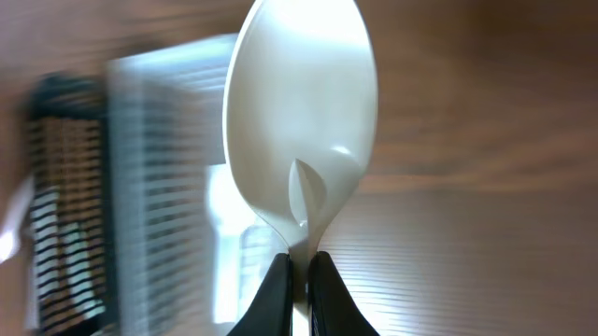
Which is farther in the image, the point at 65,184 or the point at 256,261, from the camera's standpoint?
the point at 65,184

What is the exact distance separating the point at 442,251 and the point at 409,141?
0.093 meters

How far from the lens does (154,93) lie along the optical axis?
1.169 feet

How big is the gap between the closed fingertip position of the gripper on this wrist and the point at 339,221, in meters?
0.188

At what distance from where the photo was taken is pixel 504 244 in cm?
22.8

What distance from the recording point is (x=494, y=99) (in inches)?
8.96

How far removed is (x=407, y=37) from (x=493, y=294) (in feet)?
0.705

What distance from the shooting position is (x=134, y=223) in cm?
37.0

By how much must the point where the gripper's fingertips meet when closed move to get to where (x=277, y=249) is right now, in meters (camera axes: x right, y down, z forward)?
(-0.018, 0.047, 0.205)

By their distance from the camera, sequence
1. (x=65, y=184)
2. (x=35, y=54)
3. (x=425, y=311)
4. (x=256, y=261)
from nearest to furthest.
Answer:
(x=425, y=311)
(x=256, y=261)
(x=65, y=184)
(x=35, y=54)

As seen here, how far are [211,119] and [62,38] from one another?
29.1 cm

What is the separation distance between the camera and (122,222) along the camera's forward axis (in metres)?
0.374

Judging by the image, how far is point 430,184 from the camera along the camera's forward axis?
247mm

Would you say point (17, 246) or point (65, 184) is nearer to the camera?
point (65, 184)

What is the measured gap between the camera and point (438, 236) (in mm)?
246

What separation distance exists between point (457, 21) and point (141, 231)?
1.285 ft

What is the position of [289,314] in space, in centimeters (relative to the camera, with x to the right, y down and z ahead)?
(-0.2, 3.4, 6.9)

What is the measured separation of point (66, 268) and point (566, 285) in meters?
0.467

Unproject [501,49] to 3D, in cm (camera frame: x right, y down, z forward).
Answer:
(15.4, -8.8, 22.5)

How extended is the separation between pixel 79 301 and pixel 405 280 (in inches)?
14.00

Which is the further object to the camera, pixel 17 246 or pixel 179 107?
pixel 17 246

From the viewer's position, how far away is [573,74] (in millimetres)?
209

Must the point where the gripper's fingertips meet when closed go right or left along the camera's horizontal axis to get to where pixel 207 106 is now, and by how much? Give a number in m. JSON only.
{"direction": "left", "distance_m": 0.095}

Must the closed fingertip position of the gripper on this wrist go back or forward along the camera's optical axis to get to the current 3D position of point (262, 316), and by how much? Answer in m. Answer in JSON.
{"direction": "back", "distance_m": 0.034}

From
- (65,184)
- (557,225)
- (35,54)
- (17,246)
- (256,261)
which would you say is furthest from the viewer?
(17,246)

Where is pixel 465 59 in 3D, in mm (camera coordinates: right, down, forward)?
(132, -84, 234)

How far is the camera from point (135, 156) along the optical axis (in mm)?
370
